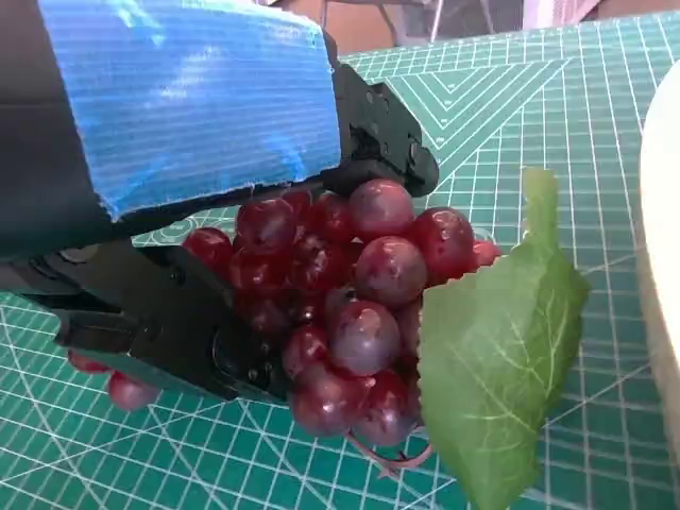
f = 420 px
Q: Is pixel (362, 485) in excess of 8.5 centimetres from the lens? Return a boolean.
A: true
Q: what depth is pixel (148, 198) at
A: 5.5 centimetres
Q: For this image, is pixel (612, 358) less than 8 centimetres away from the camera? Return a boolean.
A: false
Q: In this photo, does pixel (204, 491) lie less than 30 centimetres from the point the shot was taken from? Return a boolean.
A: true
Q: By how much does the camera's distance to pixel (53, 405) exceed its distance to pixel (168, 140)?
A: 11.4 centimetres
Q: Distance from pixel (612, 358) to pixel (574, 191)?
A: 7.5 centimetres
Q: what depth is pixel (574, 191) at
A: 17.2 centimetres
